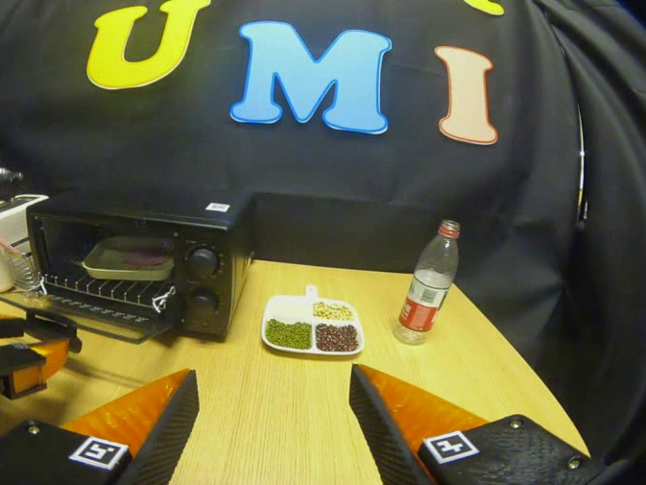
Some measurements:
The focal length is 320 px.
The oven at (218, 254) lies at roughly 35.8 centimetres from the camera.
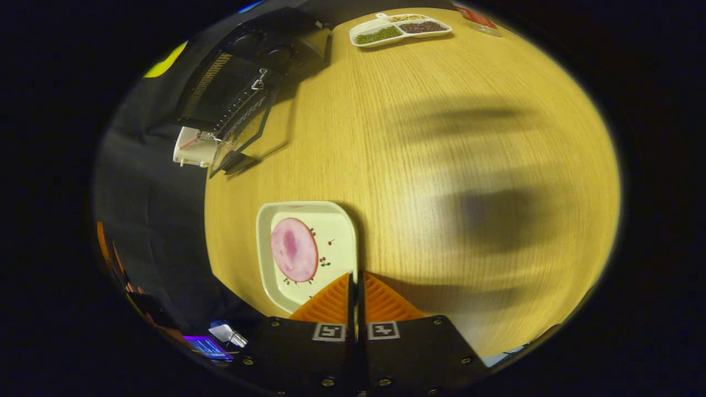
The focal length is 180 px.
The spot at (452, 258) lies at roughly 11.0 centimetres from the camera.
